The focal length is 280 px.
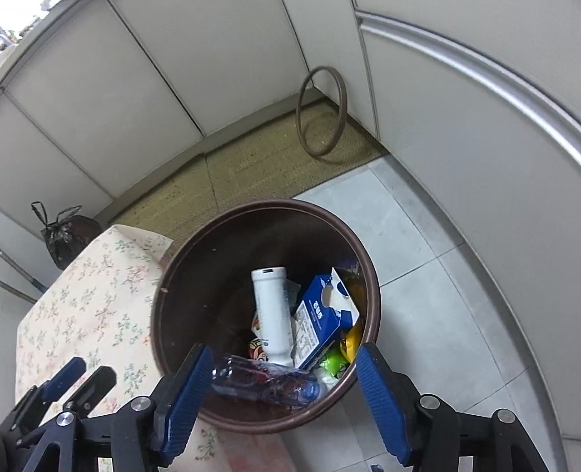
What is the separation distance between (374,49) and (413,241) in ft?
1.280

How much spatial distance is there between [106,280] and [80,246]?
19.88 inches

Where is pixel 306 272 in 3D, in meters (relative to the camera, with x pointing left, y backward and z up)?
(-0.024, -0.422, -0.055)

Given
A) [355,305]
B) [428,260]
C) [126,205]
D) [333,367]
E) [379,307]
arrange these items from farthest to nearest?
[126,205]
[428,260]
[333,367]
[355,305]
[379,307]

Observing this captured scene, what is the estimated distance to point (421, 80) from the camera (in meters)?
0.334

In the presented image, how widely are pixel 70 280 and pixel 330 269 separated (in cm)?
52.4

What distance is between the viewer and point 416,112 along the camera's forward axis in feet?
1.312

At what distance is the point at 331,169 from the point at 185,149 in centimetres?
49.3

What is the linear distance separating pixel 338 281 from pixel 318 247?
0.174 feet

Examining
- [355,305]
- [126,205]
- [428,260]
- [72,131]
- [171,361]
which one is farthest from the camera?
[126,205]

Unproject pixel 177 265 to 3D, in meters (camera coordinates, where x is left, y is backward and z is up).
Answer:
(0.142, -0.331, -0.034)

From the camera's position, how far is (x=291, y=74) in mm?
798

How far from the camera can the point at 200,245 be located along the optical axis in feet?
1.138

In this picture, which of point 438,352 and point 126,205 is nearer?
point 438,352

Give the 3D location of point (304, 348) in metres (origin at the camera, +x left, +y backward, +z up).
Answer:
(-0.020, -0.383, -0.163)

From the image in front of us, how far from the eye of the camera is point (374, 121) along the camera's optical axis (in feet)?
1.916

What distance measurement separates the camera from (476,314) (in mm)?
431

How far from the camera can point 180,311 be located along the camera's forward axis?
330mm

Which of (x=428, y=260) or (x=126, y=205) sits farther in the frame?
(x=126, y=205)

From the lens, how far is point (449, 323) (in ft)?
1.445

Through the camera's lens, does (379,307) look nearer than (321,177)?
Yes

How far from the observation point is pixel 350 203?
651mm

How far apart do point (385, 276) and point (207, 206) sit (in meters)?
0.535
